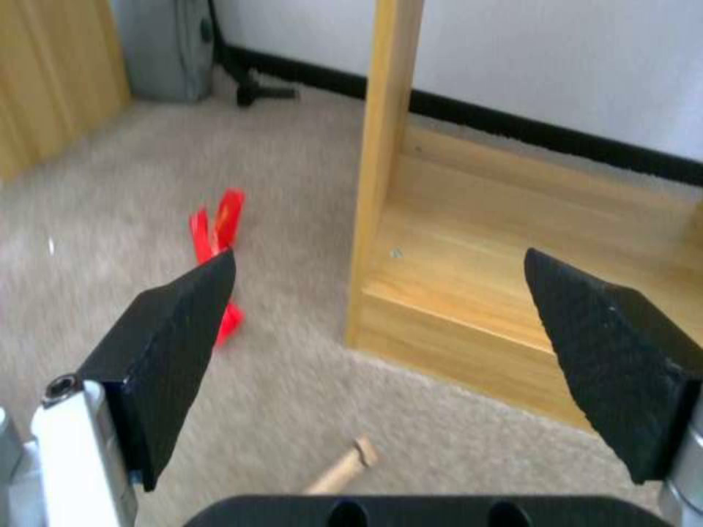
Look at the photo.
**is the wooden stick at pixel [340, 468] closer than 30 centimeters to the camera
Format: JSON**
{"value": false}

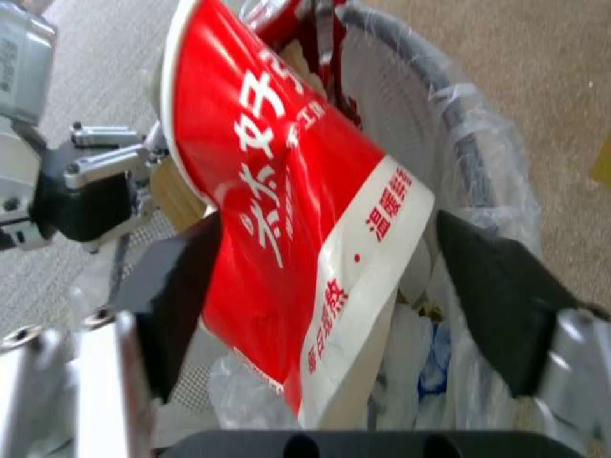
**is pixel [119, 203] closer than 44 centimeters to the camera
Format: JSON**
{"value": true}

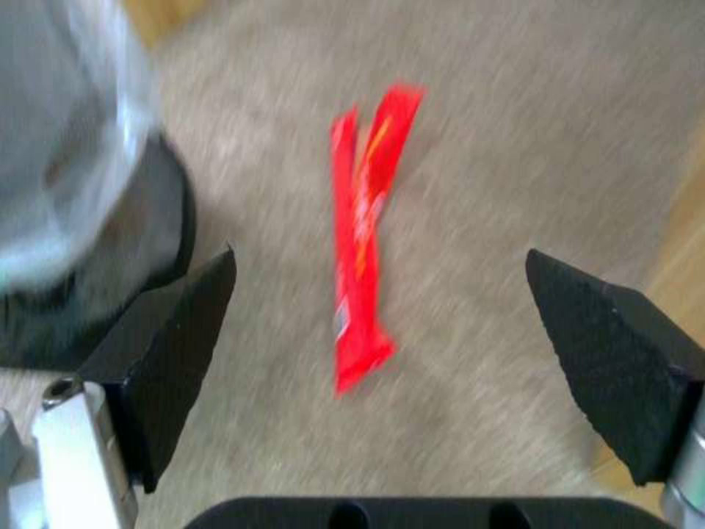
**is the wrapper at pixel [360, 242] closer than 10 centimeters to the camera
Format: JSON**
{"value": false}

